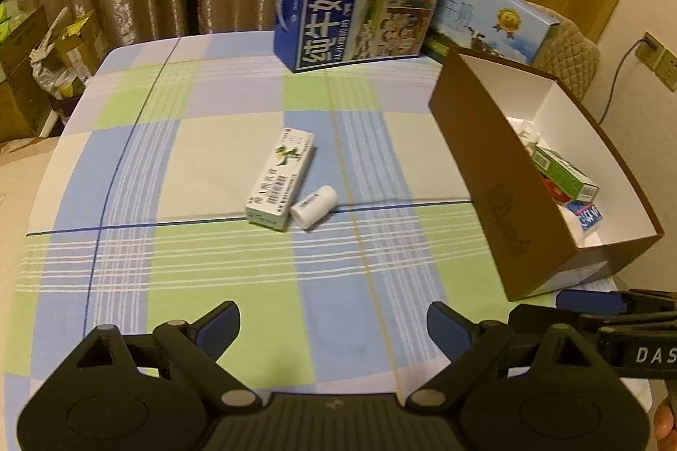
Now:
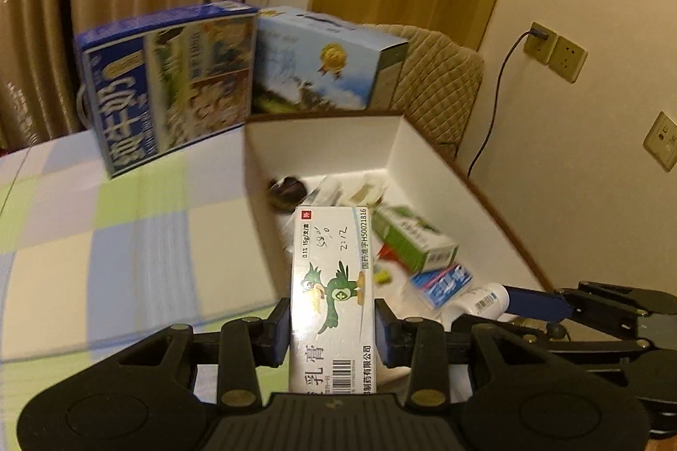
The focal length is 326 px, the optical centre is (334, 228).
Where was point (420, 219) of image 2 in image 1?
[569, 163]
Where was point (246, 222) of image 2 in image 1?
[436, 133]
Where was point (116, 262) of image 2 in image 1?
[317, 141]
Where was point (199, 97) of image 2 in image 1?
[389, 21]
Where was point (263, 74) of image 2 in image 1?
[438, 18]
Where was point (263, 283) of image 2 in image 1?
[460, 183]
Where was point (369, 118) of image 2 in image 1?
[534, 75]
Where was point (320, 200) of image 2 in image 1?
hidden
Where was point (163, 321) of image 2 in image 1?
[374, 197]
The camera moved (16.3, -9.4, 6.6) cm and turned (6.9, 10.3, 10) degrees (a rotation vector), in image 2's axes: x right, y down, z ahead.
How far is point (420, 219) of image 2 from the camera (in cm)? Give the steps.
Match in image 1: (569, 163)
Lens distortion: too large to triangulate
Depth ≈ 41.6 cm
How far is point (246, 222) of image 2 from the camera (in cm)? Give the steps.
Match in image 1: (436, 133)
Lens distortion: too large to triangulate
Depth ≈ 42.3 cm
